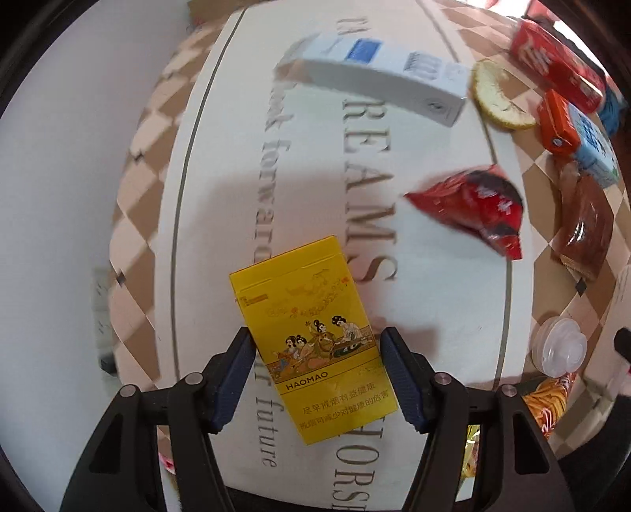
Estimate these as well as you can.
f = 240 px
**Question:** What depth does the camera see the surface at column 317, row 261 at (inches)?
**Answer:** Around 4.3 in.

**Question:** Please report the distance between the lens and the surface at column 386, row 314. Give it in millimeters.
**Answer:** That's 119 mm.

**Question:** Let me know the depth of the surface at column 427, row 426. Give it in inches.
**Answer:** The depth is 2.2 in.

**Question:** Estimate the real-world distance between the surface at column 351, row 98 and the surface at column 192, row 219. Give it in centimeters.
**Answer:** My estimate is 13.3 cm.

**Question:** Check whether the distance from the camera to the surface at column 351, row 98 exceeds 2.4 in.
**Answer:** Yes.

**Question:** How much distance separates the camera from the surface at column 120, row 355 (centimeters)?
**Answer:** Its depth is about 15.7 cm.

